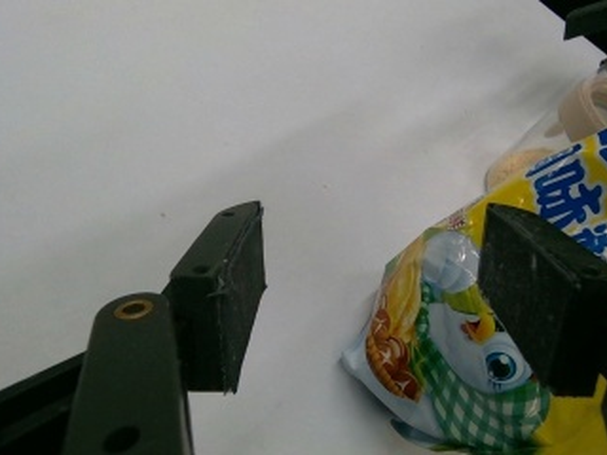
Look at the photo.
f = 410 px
What's the z-distance of the pouch near [594, 228] from the camera? Tell me briefly.
That's 131 mm.
